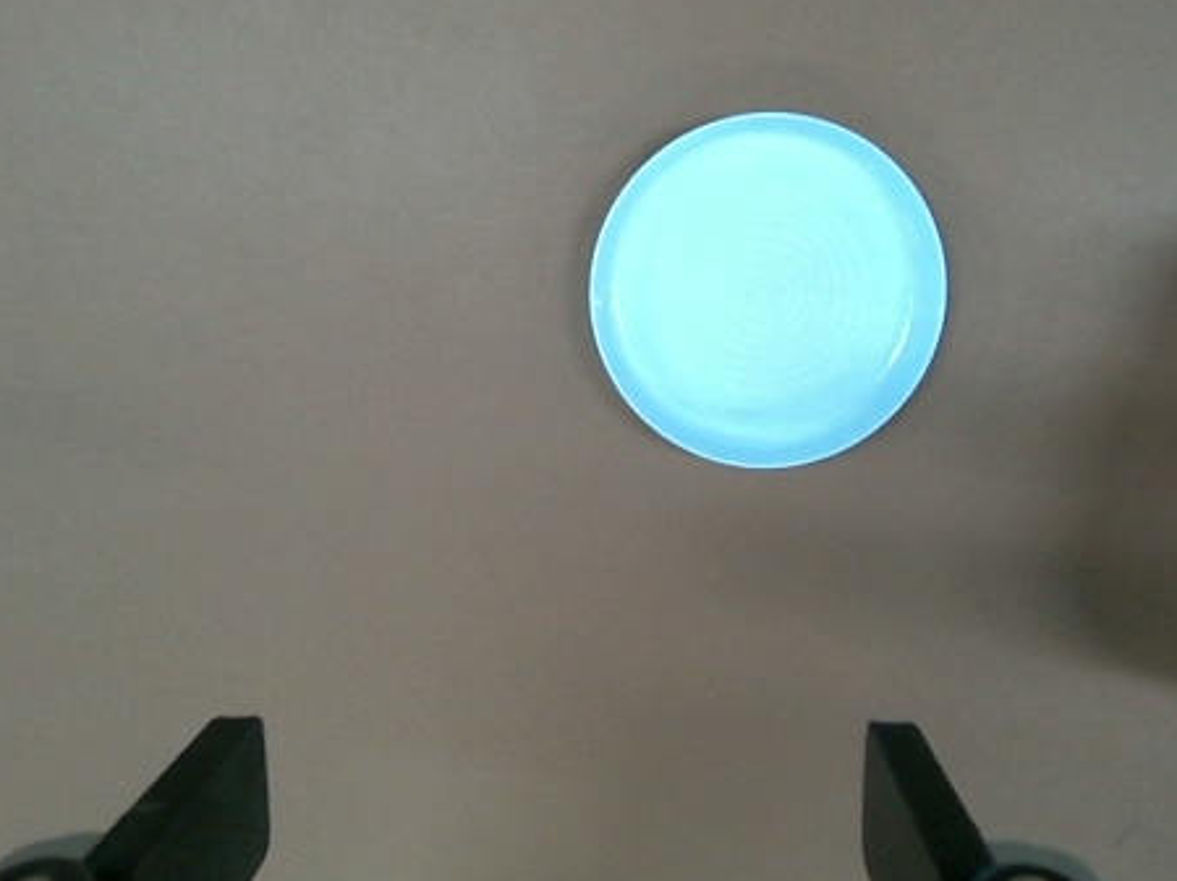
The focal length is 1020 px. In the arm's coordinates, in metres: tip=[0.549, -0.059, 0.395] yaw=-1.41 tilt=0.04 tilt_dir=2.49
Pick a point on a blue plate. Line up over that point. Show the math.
Blue plate: pixel (770, 294)
Spot straight below the gripper: (631, 424)
Gap right in the picture ≈ 0.075 m
Gap up in the picture ≈ 0.071 m
Picture right, in the arm's axes = (cos(yaw), sin(yaw)) = (cos(-1.41), sin(-1.41)) = (0.160, -0.987)
Picture up, in the arm's axes = (-sin(yaw), cos(yaw)) = (0.987, 0.160)
Move = gap right × picture right + gap up × picture up = 0.075 × (0.160, -0.987) + 0.071 × (0.987, 0.160) = (0.082, -0.063) m
Goal = tip + move = (0.549, -0.059) + (0.082, -0.063) = (0.631, -0.122) m
Distance to move = √(0.082² + (-0.063)²) = 0.103 m
Already lined up (within 0.02 m)? 0.103 ≥ 0.02, so no
